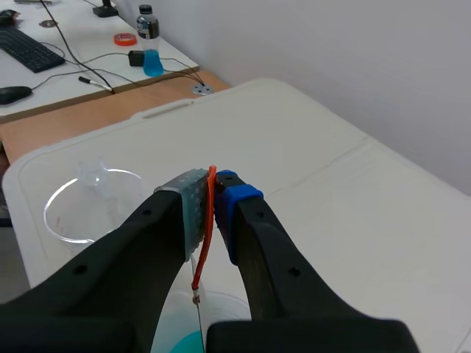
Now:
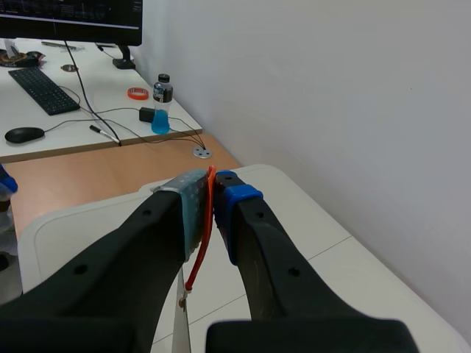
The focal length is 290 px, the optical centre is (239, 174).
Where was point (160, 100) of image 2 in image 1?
[147, 36]
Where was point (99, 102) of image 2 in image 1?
[85, 52]
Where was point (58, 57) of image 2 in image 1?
[34, 14]
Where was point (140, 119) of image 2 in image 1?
[131, 64]
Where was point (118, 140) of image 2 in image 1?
[110, 88]
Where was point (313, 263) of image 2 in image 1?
[332, 170]
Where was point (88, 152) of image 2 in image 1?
[81, 104]
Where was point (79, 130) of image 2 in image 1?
[68, 83]
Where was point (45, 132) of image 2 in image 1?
[32, 89]
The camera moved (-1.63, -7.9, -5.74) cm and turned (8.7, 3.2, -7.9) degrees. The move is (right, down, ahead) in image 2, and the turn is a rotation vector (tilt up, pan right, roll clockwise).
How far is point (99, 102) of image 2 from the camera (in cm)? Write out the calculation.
In image 1: (85, 52)
Lens distortion: small
Corrected for the turn = (85, 52) rotated by (-8.7, -3.2, 7.9) degrees = (88, 78)
Parallax in y = 78 - 102 = -24 px
Pixels from centre = 78 - 174 = -96 px
Depth = (focal length · move down - pixels from centre · move ahead) / parallax = (290 · (-7.9) - (-96) · (-5.74)) / (-24) = (-2291 - 551.04) / (-24) = -2842.04 / (-24) = 118.4 cm
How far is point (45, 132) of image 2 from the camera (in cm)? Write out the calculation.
In image 1: (32, 89)
Lens distortion: small
Corrected for the turn = (32, 89) rotated by (-8.7, -3.2, 7.9) degrees = (26, 104)
Parallax in y = 104 - 132 = -28 px
Pixels from centre = 104 - 174 = -70 px
Depth = (focal length · move down - pixels from centre · move ahead) / parallax = (290 · (-7.9) - (-70) · (-5.74)) / (-28) = (-2291 - 401.8) / (-28) = -2692.8 / (-28) = 96.2 cm
